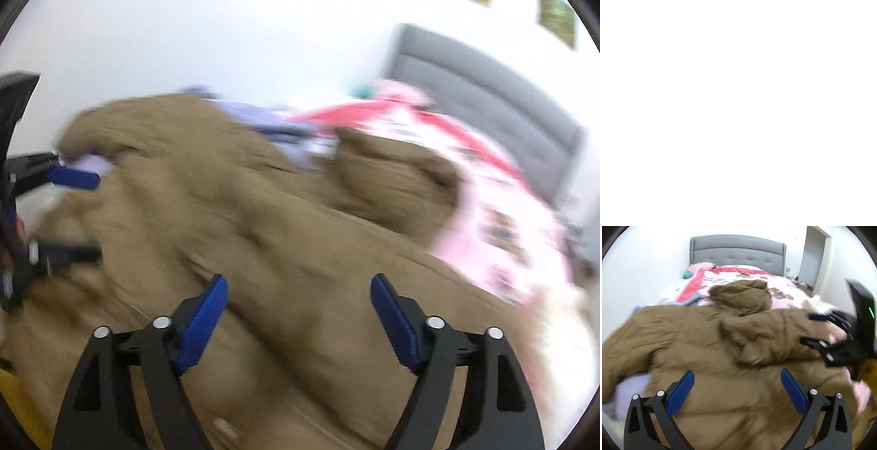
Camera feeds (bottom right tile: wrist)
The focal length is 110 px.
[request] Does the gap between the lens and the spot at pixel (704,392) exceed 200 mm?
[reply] no
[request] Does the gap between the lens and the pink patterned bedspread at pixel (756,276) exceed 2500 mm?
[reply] no
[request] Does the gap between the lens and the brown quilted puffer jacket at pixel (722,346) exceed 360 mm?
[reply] no
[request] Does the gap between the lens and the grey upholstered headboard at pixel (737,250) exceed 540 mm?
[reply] yes
